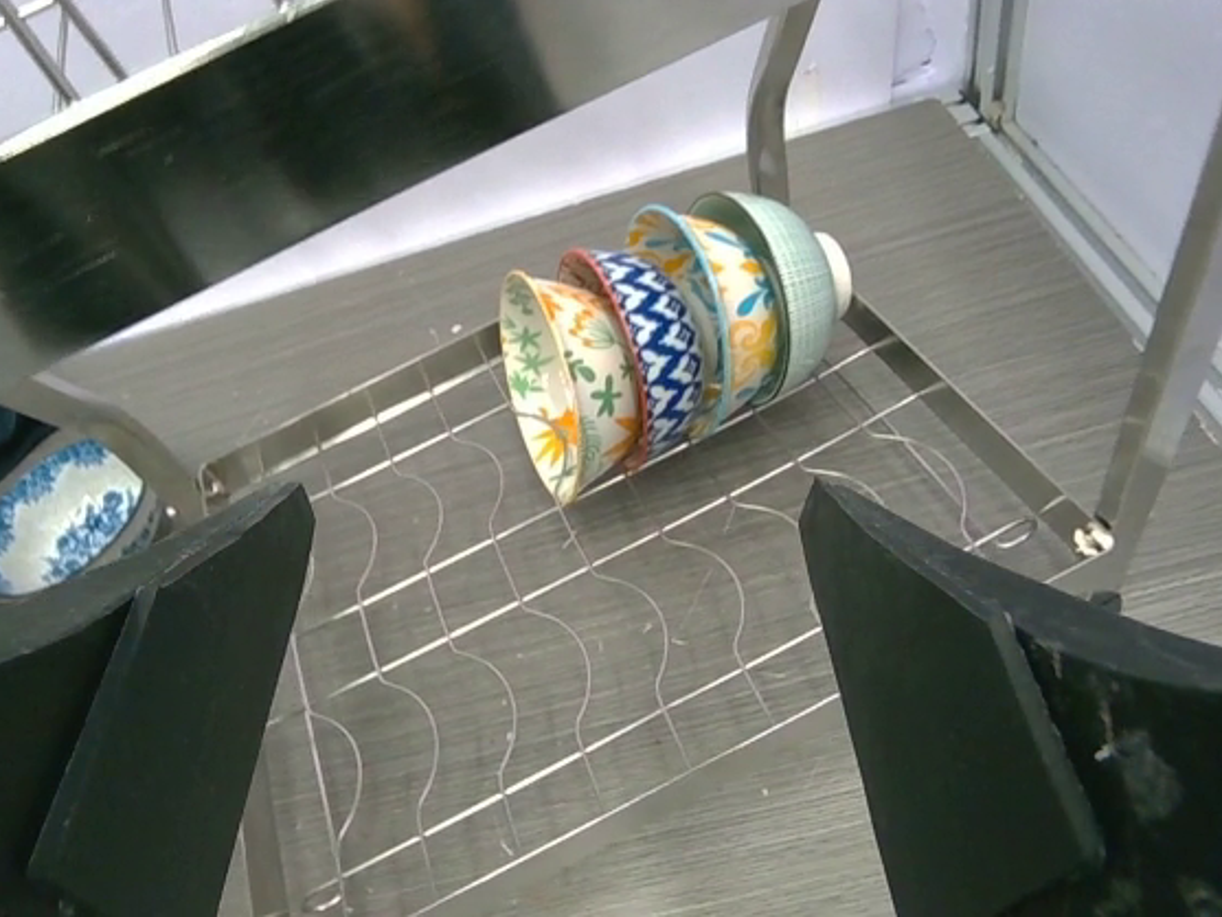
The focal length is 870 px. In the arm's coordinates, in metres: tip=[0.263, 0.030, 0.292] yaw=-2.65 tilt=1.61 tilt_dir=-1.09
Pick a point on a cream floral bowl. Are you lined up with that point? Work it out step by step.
Cream floral bowl: pixel (569, 369)
Where the gripper would land if lowered vertically: (751, 891)
Offset right in the picture: about -0.042 m
Offset up in the picture: about 0.193 m
Picture right, in the arm's axes = (cos(yaw), sin(yaw)) = (cos(-2.65), sin(-2.65)) = (-0.882, -0.472)
Picture up, in the arm's axes = (-sin(yaw), cos(yaw)) = (0.472, -0.882)
Move = offset right * picture right + offset up * picture up = -0.042 * (-0.882, -0.472) + 0.193 * (0.472, -0.882) = (0.128, -0.150) m
Goal = tip + move = (0.263, 0.030) + (0.128, -0.150) = (0.391, -0.120) m
Length of the move = sqrt(0.128^2 + (-0.150)^2) = 0.197 m
Lined up (within 0.02 m)? 0.197 >= 0.02, so no
